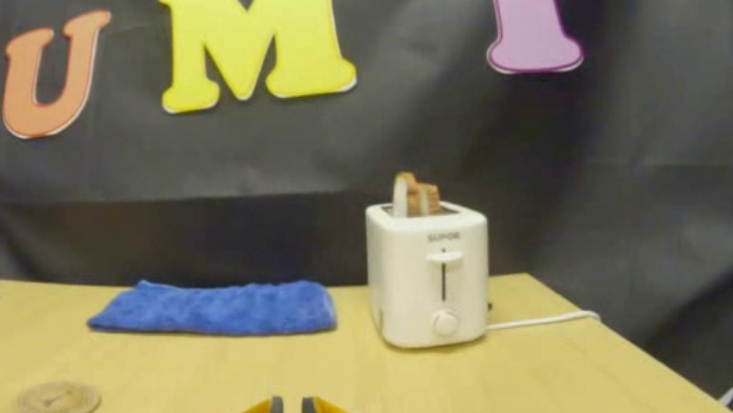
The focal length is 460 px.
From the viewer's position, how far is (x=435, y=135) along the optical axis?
0.675 m

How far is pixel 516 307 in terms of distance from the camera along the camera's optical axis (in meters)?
0.585

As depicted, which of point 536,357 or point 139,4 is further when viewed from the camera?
point 139,4

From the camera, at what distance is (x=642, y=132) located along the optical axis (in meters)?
0.607

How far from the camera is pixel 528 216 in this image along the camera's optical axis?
690 millimetres

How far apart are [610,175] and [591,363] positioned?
0.374 meters

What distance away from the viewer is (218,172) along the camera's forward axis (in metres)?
0.722

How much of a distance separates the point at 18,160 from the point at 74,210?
0.728 feet

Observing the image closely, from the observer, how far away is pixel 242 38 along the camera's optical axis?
0.712 meters

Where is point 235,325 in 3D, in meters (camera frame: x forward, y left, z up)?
(0.543, 0.166, -0.176)

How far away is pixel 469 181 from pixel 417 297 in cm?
28.5

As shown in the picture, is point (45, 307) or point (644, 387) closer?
point (644, 387)

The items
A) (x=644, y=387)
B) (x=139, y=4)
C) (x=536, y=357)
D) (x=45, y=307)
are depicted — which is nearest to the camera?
(x=644, y=387)

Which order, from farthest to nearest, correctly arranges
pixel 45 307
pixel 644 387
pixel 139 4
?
pixel 139 4 → pixel 45 307 → pixel 644 387

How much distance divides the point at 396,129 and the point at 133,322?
1.647 ft

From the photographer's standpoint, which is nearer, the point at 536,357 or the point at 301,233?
the point at 536,357

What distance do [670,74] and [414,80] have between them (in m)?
0.439

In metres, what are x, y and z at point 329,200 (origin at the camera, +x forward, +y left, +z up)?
(0.704, 0.058, 0.010)

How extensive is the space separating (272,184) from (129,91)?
1.183 feet

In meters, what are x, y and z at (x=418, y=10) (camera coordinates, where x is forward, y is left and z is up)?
(0.656, -0.094, 0.356)

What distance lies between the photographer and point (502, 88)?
25.29 inches

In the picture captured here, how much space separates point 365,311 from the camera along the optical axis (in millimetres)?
626

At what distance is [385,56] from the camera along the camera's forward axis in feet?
2.222
